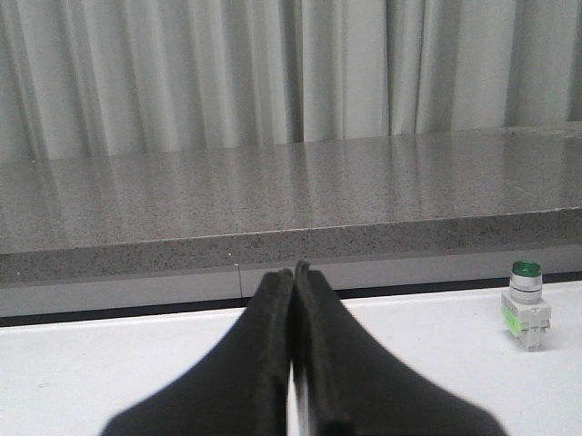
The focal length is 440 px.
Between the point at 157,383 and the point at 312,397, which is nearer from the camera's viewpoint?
the point at 312,397

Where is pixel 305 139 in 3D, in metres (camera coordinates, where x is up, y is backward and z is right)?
(0.147, -1.122, 0.033)

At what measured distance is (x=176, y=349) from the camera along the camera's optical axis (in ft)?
1.550

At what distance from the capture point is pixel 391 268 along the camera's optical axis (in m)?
0.533

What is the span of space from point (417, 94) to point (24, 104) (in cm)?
97.0

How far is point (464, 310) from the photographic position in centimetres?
49.5

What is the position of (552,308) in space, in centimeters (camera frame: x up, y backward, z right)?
(-11.8, -48.0, 27.8)

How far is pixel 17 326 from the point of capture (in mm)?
542

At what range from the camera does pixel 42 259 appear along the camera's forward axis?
0.516 meters

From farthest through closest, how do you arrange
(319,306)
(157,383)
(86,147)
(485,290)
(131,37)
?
1. (86,147)
2. (131,37)
3. (485,290)
4. (157,383)
5. (319,306)

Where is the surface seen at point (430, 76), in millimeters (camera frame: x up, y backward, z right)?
(294, -1087, 336)

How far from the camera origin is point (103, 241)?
52.9 centimetres

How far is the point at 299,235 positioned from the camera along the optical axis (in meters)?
0.515

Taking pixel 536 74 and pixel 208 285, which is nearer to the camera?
pixel 208 285

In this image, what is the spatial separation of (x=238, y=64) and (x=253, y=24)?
0.097 meters

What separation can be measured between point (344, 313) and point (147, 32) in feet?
3.566

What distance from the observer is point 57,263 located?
0.519 metres

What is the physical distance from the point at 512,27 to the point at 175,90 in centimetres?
81.6

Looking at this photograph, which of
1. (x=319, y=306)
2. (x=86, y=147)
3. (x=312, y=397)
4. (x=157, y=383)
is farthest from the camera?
(x=86, y=147)

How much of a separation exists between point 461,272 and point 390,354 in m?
0.494

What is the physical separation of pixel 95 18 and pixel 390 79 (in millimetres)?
706

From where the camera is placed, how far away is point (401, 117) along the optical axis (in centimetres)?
111.2

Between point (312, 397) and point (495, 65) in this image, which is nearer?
point (312, 397)
